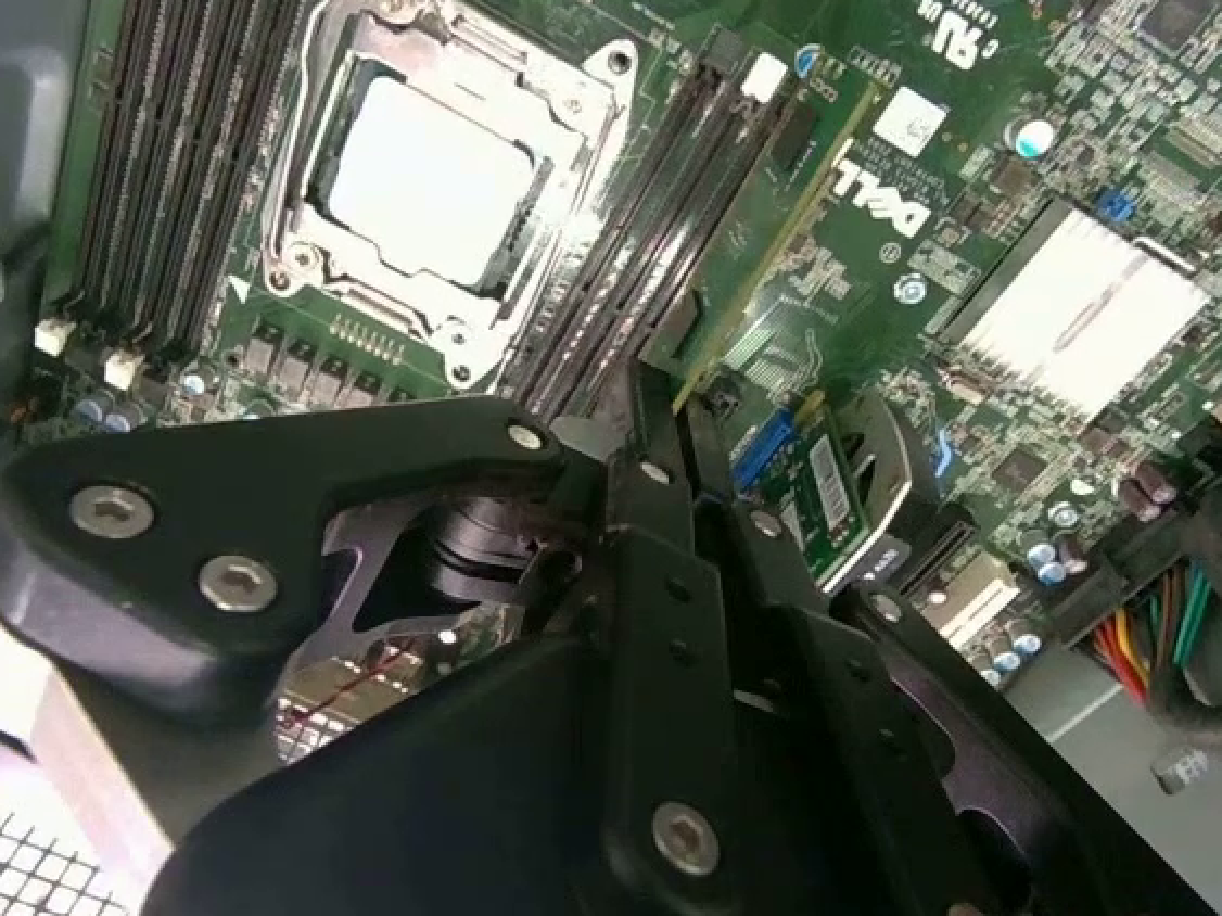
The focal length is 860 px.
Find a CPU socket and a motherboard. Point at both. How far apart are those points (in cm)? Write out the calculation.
CPU socket: pixel (441, 155), depth: about 20.9 cm
Motherboard: pixel (938, 209), depth: about 21.2 cm
Gap in the image plane: about 12.3 cm
Depth gap = 21.2 - 20.9 = 0.3 cm
Distance = sqrt(gap in the image plane^2 + depth gap^2) = sqrt(12.3^2 + 0.3^2) = 12.3 cm
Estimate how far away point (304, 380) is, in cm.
25.2
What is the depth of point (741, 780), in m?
0.071
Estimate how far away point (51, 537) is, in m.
0.066
